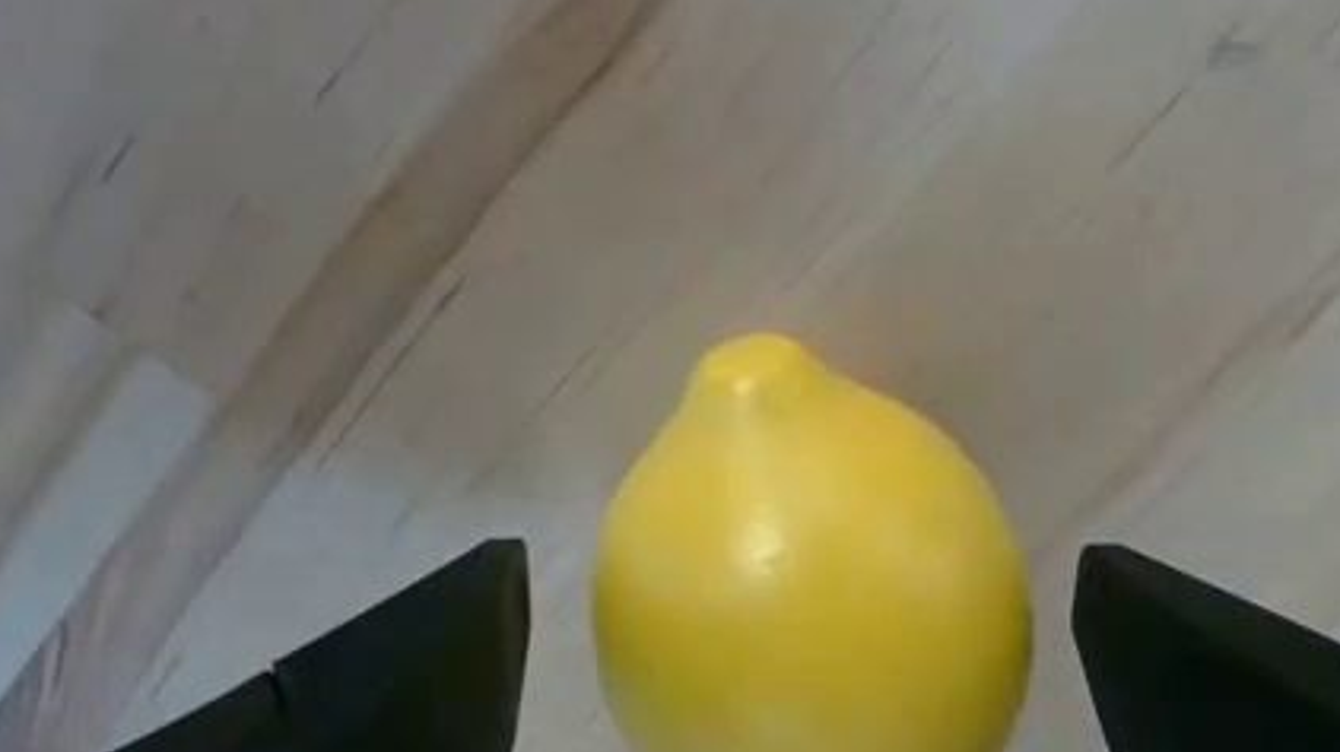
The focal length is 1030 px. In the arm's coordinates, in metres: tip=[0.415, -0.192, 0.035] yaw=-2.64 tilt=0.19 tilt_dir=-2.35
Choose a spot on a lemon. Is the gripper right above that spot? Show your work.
Lemon: at (811, 636)
Where the gripper would land: (799, 597)
Offset right in the image ≈ -0.004 m
Offset up in the image ≈ 0.007 m, ignoring height (the point only appears below the landing spot because of the viewpoint)
Image right, in the arm's axes = (cos(yaw), sin(yaw)) = (cos(-2.64), sin(-2.64)) = (-0.877, -0.481)
Image up, in the arm's axes = (-sin(yaw), cos(yaw)) = (0.481, -0.877)
Move = offset right × image right + offset up × image up = -0.004 × (-0.877, -0.481) + 0.007 × (0.481, -0.877) = (0.007, -0.004) m
Target = tip + move = (0.415, -0.192) + (0.007, -0.004) = (0.422, -0.196) m
Length of the move = √(0.007² + (-0.004)²) = 0.008 m
Lined up (within 0.02 m)? 0.008 < 0.02, so yes
